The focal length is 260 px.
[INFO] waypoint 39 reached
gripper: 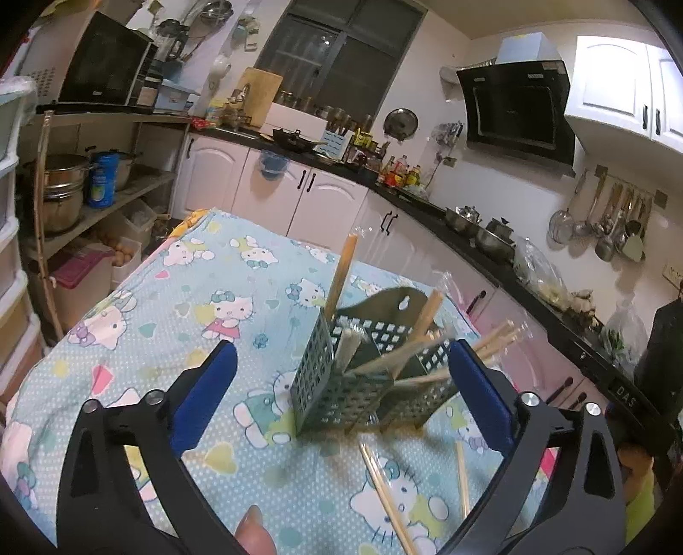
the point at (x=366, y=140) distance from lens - 198 cm.
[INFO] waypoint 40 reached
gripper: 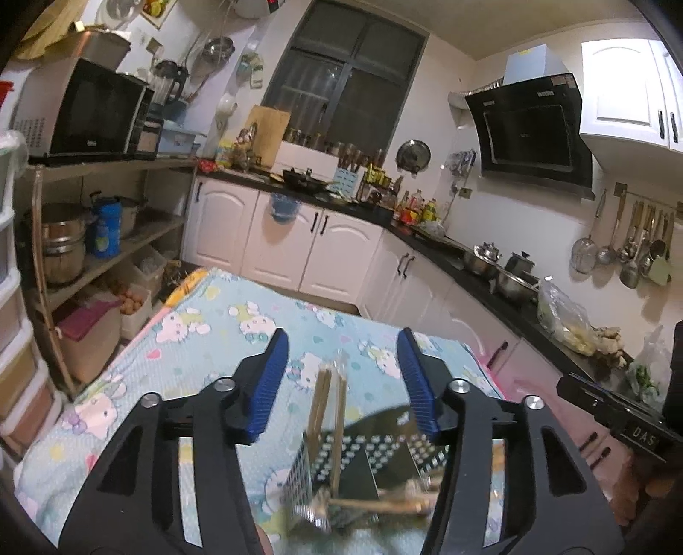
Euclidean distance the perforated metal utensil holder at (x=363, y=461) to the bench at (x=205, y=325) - 37 cm.
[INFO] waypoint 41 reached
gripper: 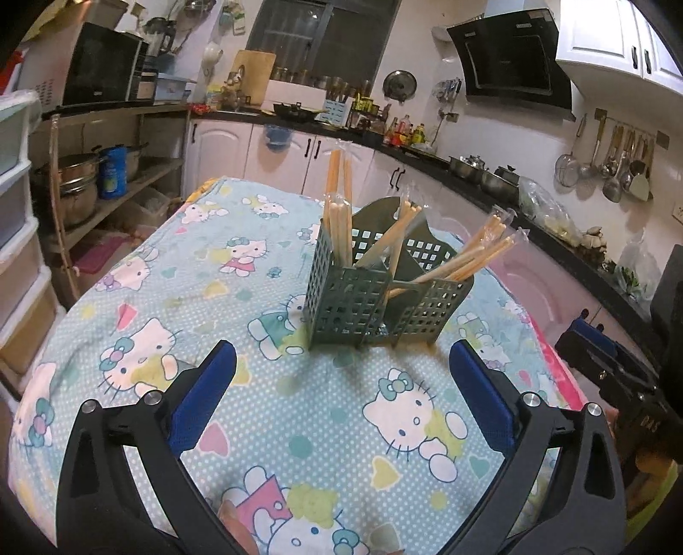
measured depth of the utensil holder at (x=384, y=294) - 26 cm.
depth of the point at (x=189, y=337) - 24 cm.
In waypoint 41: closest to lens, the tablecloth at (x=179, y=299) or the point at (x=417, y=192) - The tablecloth at (x=179, y=299).
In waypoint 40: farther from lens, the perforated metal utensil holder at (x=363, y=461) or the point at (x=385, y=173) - The point at (x=385, y=173).
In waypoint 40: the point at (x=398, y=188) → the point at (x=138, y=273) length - 194 cm.
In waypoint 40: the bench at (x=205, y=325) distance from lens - 44 cm.
